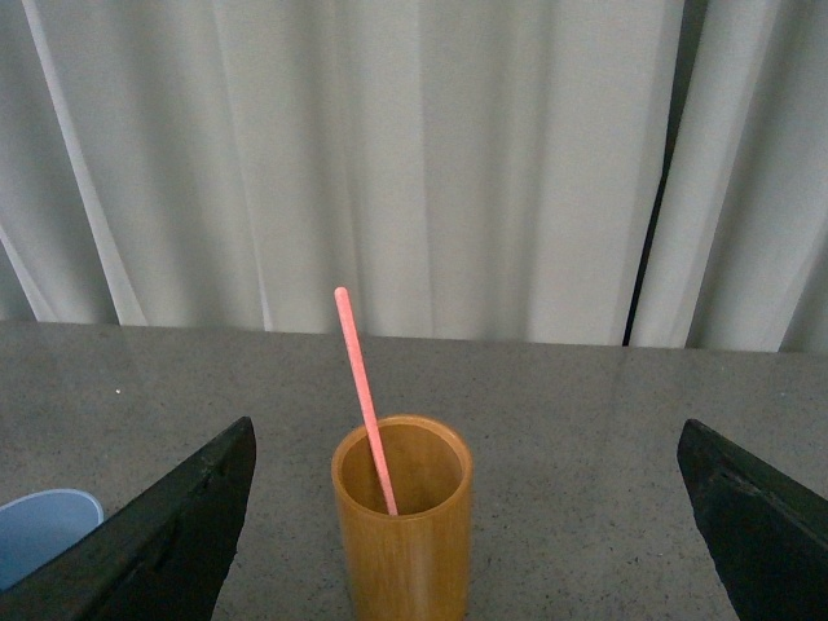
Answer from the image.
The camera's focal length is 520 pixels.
**Question:** Which sideways direction should the gripper take to stay clear of the cup near [38, 529]?
**Answer:** right

**Question:** Which way must the chopstick near [364, 390] move to reach the cup near [38, 529], left or right?
**Answer:** left

**Question:** The chopstick near [364, 390] is the goal: which vertical direction on screen gets the cup near [38, 529] there?
**Answer:** up

